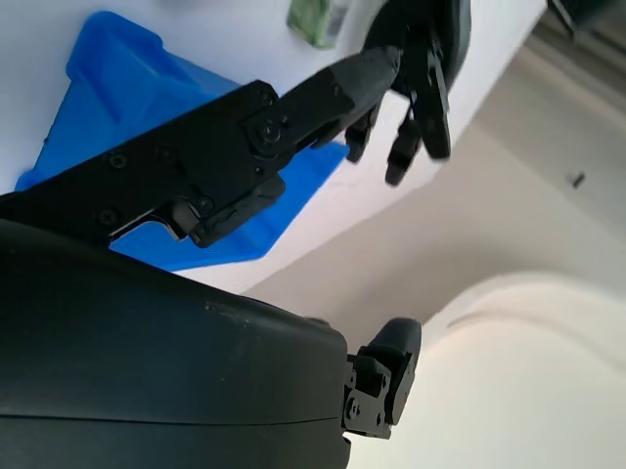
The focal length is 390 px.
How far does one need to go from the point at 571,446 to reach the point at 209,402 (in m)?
0.730

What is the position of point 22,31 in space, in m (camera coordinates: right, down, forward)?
(-0.160, -0.109, 0.204)

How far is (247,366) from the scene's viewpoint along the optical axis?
7.2cm

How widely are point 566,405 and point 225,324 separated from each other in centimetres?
72.7

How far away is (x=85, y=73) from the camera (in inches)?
8.89

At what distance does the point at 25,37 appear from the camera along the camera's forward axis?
0.207 metres

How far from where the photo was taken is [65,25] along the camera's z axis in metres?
0.214

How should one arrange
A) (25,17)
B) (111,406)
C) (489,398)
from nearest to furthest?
(111,406) → (25,17) → (489,398)

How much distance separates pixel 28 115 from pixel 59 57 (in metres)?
0.043

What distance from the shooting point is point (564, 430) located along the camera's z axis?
599 mm

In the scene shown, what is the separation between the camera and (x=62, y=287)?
0.165 feet

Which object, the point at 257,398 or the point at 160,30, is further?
the point at 160,30

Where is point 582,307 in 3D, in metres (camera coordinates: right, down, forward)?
(0.426, 0.117, 0.621)

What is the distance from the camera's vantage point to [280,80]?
366 millimetres

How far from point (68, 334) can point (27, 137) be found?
261mm

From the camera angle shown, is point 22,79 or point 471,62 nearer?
point 22,79

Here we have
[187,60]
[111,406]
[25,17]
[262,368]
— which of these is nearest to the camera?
[111,406]

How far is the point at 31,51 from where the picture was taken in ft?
0.699

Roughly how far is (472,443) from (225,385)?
65.5 centimetres

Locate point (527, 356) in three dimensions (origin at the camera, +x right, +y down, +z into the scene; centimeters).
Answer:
(34.5, 20.2, 63.8)

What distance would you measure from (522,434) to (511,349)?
0.129 metres

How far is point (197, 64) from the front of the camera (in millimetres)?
291

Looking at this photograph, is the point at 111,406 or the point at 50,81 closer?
the point at 111,406
